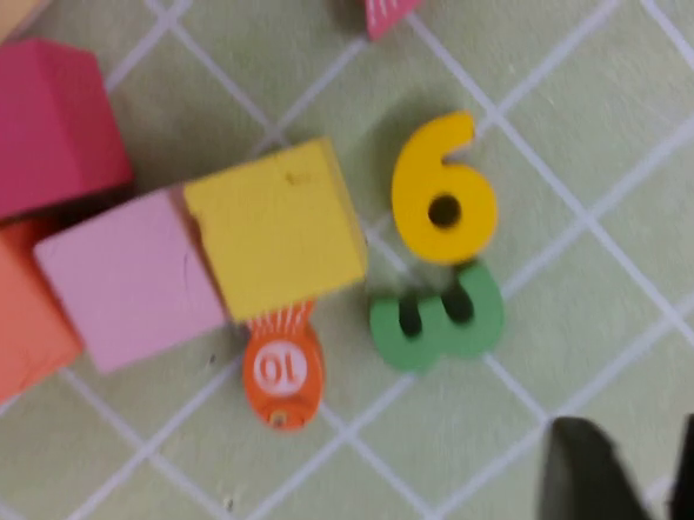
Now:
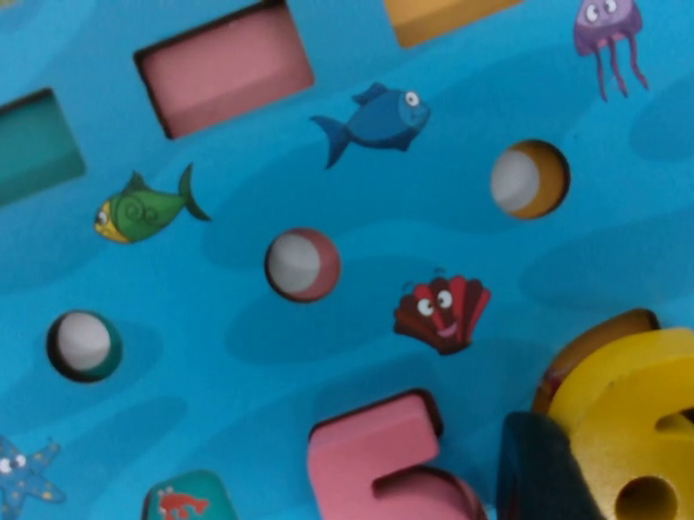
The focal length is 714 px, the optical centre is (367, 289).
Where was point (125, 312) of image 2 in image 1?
out of view
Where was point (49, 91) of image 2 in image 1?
out of view
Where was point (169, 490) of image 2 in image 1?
out of view
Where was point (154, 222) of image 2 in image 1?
out of view
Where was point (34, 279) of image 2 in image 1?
out of view
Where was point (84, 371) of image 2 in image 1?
out of view
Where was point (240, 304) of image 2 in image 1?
out of view
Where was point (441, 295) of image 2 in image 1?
out of view
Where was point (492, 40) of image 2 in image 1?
out of view
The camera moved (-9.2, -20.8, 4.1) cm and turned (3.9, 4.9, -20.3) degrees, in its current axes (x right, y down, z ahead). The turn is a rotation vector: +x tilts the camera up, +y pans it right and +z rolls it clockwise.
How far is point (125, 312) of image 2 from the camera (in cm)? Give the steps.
Match in image 1: out of view, so can't triangulate
Depth by eye ≈ 11.6 cm
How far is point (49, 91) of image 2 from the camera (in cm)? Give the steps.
Match in image 1: out of view, so can't triangulate
Depth by eye ≈ 11.1 cm
